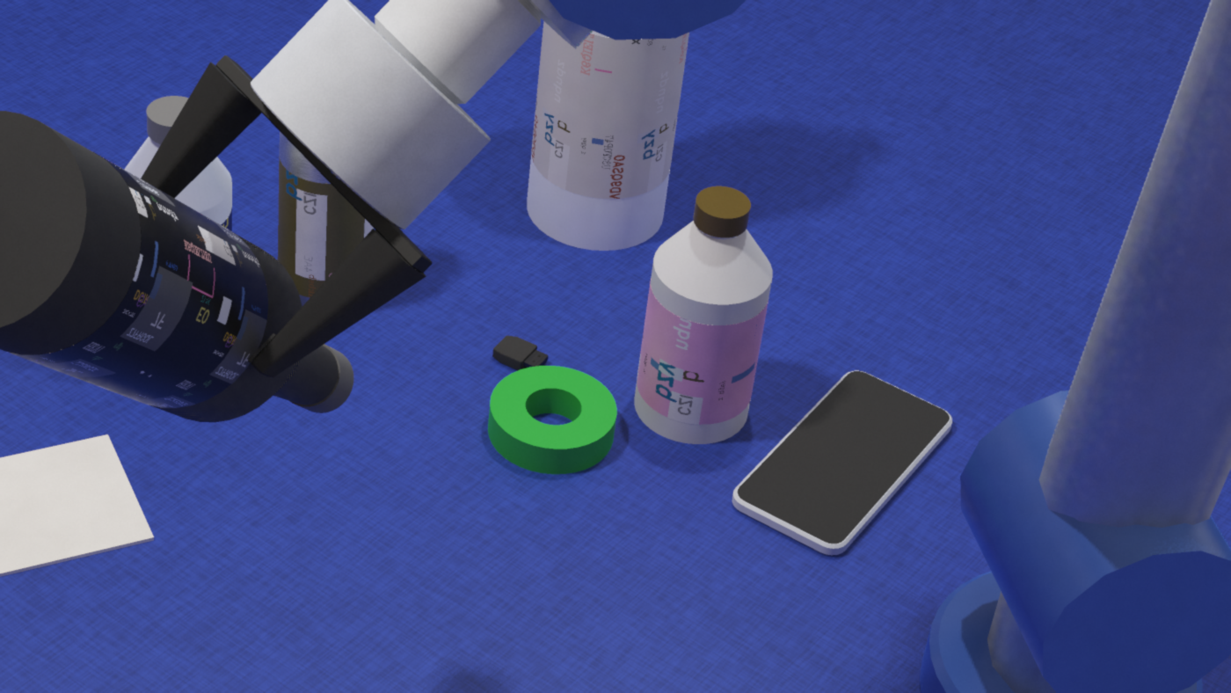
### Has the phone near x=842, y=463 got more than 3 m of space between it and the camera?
no

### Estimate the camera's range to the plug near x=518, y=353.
1.39 m

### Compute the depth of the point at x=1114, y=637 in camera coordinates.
1.11 m

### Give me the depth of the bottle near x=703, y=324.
1.30 m

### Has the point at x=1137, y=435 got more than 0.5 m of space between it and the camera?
yes

